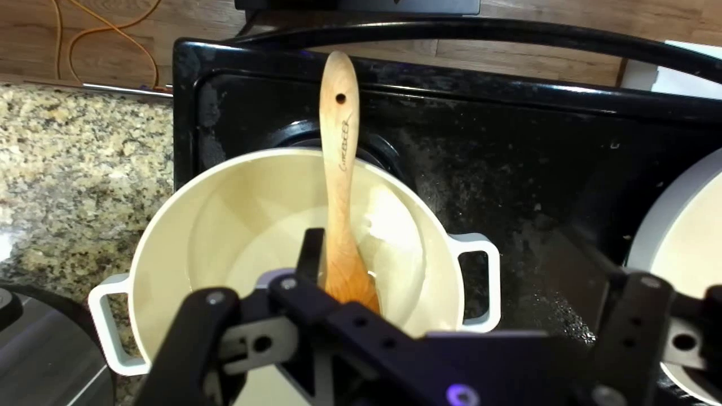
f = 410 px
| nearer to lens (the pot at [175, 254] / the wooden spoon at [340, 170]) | The wooden spoon. |
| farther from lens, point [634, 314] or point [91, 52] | Point [91, 52]. |
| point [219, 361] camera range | 92mm. |
